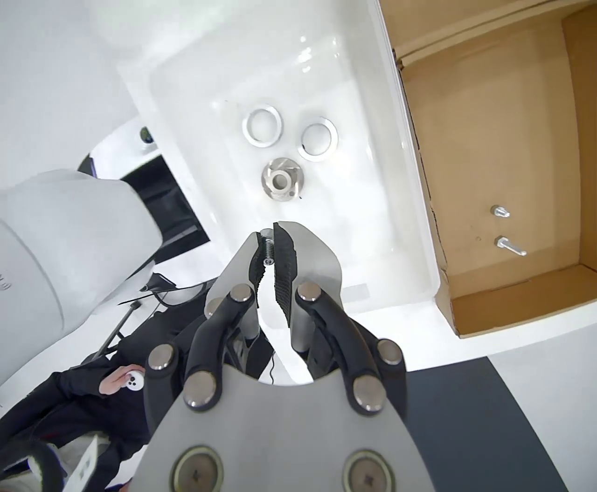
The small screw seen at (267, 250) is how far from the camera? I'd say 0.126 metres.
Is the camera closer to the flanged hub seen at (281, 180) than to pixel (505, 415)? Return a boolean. True
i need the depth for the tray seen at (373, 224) Looks like 0.301 metres.
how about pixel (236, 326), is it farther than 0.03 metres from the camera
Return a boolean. True
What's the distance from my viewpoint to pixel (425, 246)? Its depth is about 0.206 metres.
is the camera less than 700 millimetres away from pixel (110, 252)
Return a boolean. True
